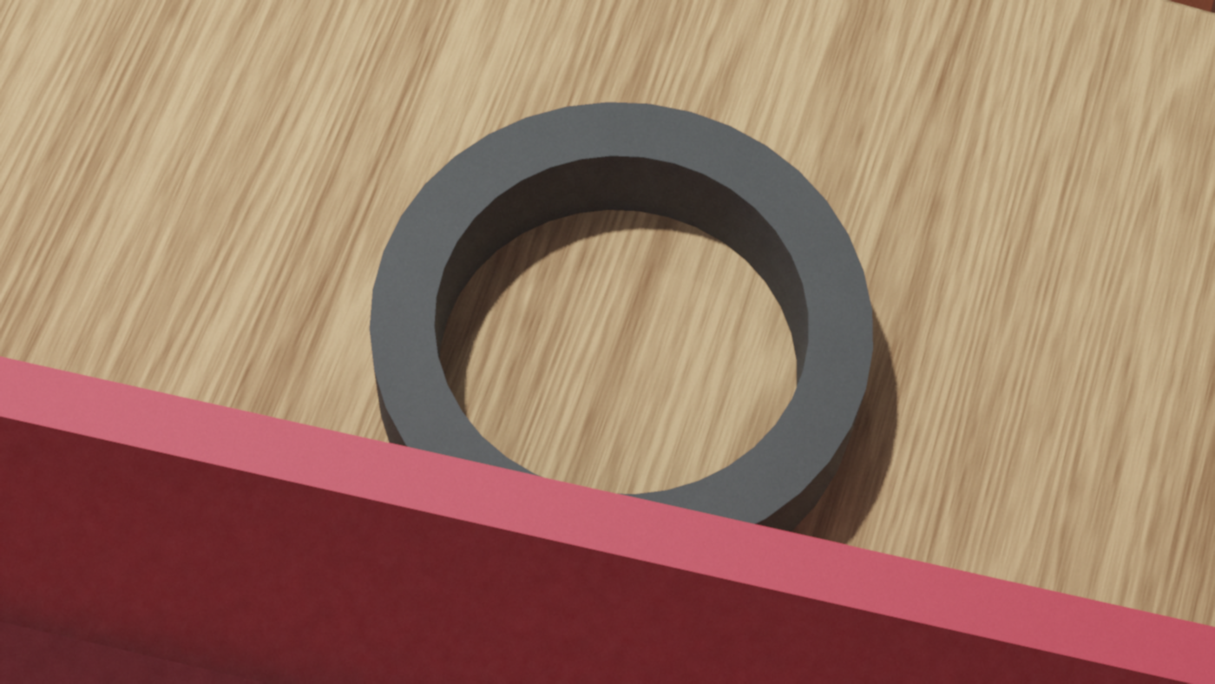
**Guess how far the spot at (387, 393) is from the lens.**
18.4in

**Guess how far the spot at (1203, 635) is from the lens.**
13.8in

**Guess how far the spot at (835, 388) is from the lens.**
18.5in

